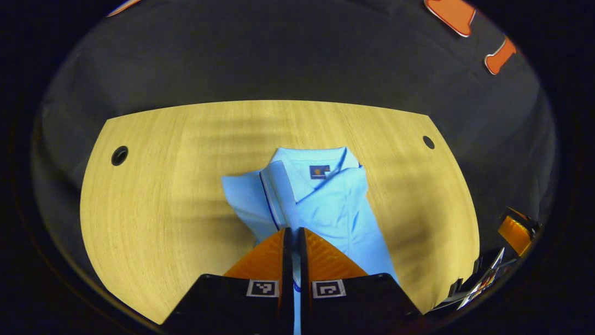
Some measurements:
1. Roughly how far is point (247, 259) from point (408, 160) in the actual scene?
about 17.3 inches
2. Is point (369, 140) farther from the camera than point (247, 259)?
yes
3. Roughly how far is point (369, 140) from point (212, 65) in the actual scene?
about 15.7 inches
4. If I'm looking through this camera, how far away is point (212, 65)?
about 10.3 inches
